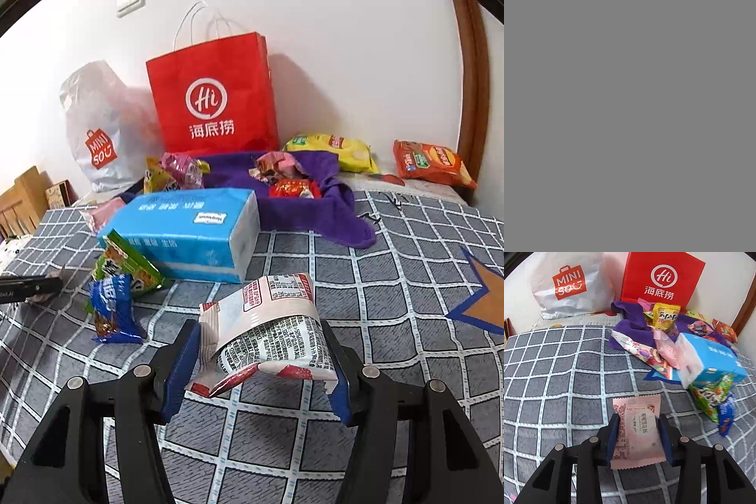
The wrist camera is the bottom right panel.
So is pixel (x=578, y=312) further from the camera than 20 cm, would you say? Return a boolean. True
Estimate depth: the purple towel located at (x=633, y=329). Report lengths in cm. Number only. 18.7
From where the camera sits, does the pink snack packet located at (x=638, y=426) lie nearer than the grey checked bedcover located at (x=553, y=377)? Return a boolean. True
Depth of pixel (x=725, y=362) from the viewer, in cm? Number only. 15.4
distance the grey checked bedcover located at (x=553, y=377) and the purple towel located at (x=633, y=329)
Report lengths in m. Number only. 0.145
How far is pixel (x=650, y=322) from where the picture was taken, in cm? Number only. 25.2
